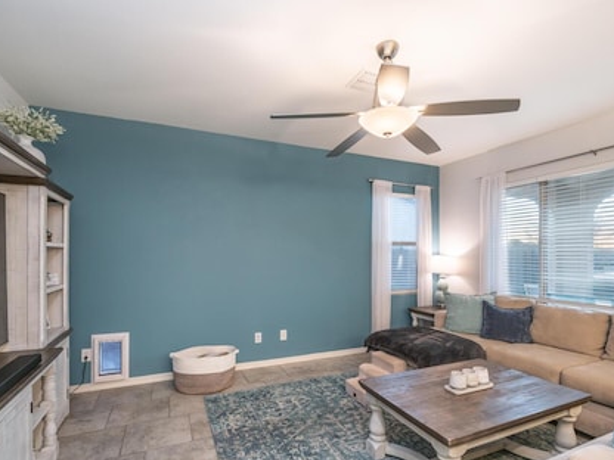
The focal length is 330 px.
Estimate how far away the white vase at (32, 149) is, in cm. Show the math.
Edges: (19, 134), (46, 162)
True size ≈ 25.0 cm
Size in pixels = √((46 − 19)² + (162 − 134)²) = 39 px
Depth = focal length × true size ÷ size in pixels = 330 × 25.0 ÷ 39 = 211.5 cm
